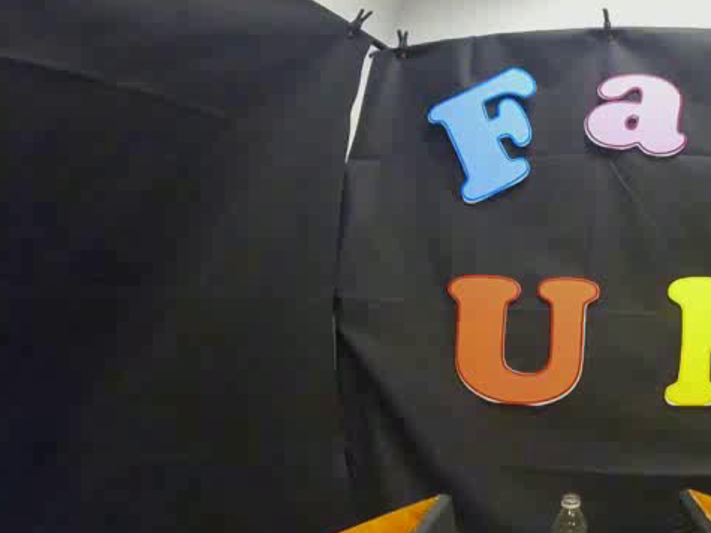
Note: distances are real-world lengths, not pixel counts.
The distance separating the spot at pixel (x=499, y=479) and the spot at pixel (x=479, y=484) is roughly 1.8in.
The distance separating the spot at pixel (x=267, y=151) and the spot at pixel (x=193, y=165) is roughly 6.8in.
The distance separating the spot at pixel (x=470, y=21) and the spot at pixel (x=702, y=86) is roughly 38.0in.
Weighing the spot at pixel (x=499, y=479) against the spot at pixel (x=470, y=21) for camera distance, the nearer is the spot at pixel (x=499, y=479).
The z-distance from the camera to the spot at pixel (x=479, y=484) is 34.9in.
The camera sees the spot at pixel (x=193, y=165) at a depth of 34.3in.
